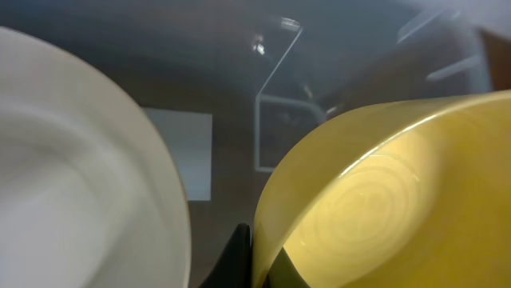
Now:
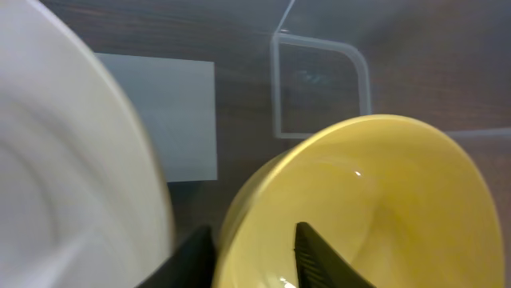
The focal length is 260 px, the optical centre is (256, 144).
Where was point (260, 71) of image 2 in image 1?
[245, 121]
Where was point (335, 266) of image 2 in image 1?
on the gripper
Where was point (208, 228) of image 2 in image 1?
on the gripper
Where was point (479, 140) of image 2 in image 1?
hidden
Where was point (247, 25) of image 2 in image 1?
[237, 88]
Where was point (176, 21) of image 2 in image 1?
[187, 85]
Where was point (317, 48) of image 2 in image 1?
[288, 105]
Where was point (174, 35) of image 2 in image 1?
[185, 95]
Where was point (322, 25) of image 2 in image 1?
[292, 89]
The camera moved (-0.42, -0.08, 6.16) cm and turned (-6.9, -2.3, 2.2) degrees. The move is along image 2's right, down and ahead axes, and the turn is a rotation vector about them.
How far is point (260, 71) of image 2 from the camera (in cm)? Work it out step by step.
Same point in image 1: (245, 121)
Lens distortion: small
Without the rotation = (245, 121) rotated by (6.9, 2.3, -2.2) degrees = (254, 89)
Parallax in y = 89 - 71 = 18 px
Pixels from centre = 89 - 144 = -55 px
Depth = (focal length * move down - pixels from centre * move ahead) / parallax = (260 * (-0.08) - (-55) * 6.16) / 18 = (-20.8 - (-338.8)) / 18 = 318 / 18 = 17.7 cm
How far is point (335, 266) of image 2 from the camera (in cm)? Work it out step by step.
Same point in image 1: it moves with the camera, so can't triangulate
Estimated depth ≈ 6.3 cm
